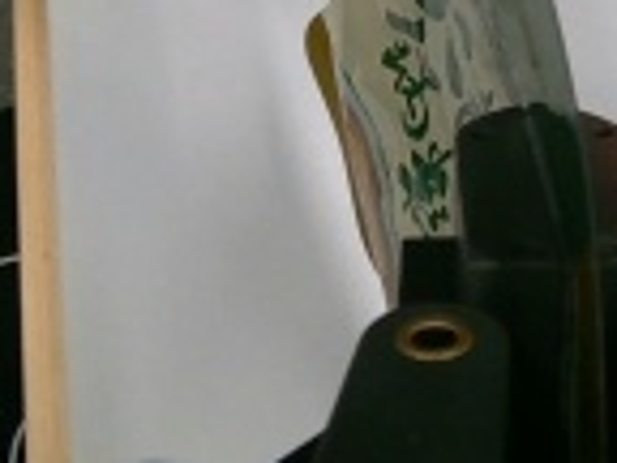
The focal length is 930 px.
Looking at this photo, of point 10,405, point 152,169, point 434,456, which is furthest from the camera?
point 10,405

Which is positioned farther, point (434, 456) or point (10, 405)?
point (10, 405)

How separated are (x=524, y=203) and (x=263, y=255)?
7.38 inches

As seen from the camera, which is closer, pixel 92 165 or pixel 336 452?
pixel 336 452

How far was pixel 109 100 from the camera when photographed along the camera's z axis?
288 millimetres

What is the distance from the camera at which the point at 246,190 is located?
27.5 centimetres

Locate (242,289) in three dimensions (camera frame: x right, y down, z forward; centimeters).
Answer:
(-1.7, 1.5, 26.7)

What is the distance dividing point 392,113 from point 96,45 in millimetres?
168

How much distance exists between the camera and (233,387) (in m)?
0.26

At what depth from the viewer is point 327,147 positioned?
0.905ft

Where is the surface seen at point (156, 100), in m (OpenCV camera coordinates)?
(-0.044, -0.040, 0.286)

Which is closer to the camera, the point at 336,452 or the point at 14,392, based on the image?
the point at 336,452

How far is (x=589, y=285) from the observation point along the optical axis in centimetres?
7.5

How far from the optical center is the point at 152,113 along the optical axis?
285mm

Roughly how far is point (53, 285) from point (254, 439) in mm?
72

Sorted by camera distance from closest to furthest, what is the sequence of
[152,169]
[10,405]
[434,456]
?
[434,456] → [152,169] → [10,405]

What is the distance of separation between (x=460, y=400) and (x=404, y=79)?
3.21 inches

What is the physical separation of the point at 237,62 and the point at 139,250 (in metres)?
0.06

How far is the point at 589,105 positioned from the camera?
271 mm

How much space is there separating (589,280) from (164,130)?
0.22 metres

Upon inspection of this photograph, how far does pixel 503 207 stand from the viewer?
84 millimetres

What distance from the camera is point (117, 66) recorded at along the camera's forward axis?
290mm

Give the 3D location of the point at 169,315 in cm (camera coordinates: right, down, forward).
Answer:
(-3.6, 2.2, 26.8)
